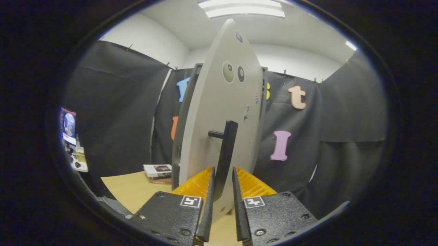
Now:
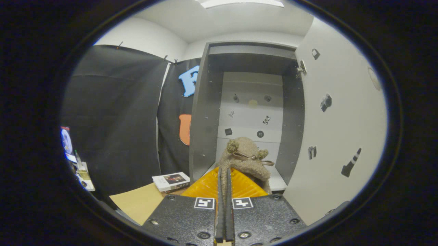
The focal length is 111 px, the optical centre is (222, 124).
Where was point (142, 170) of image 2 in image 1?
[135, 159]
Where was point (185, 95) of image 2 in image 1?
[180, 100]
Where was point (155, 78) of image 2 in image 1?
[157, 82]
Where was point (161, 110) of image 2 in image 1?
[158, 110]
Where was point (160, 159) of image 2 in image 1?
[152, 152]
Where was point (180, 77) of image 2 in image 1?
[177, 84]
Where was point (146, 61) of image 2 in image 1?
[151, 65]
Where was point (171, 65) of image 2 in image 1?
[172, 71]
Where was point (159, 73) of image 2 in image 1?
[161, 78]
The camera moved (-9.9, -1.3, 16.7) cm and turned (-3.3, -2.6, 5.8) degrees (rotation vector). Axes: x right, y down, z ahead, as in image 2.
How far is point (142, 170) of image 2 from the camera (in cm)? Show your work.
Same point in image 1: (135, 159)
Lens distortion: too large to triangulate
Depth ≈ 75.0 cm
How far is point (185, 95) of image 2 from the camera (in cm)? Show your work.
Same point in image 1: (180, 100)
Lens distortion: too large to triangulate
Depth ≈ 94.6 cm
